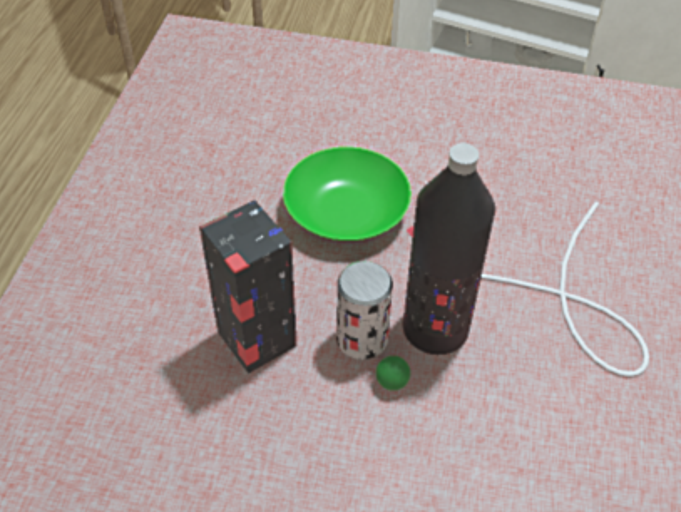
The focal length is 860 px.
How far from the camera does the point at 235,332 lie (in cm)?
103.4

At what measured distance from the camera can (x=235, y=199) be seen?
4.136 ft

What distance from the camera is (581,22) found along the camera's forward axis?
7.876ft

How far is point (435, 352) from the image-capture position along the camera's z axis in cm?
108.9

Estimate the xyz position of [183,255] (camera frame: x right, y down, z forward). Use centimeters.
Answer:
(-21.5, -0.1, 119.4)

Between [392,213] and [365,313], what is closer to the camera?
[365,313]

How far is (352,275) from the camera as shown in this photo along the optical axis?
1019mm

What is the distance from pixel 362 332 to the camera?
103.8 cm

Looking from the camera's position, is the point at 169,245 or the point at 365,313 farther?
the point at 169,245

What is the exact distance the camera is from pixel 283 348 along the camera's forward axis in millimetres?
1085

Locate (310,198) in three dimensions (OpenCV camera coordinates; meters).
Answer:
(-0.043, -0.084, 1.253)

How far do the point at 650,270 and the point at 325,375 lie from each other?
1.572 feet

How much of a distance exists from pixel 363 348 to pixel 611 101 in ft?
2.164

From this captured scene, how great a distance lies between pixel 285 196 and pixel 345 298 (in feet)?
0.847

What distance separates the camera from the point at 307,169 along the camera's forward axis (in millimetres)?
1260

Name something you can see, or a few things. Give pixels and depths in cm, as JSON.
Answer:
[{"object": "bowl", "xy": [347, 193], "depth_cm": 126.6}, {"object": "ball", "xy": [394, 373], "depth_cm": 103.1}, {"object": "box", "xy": [251, 285], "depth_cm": 95.2}]

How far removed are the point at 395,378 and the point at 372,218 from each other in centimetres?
28.6
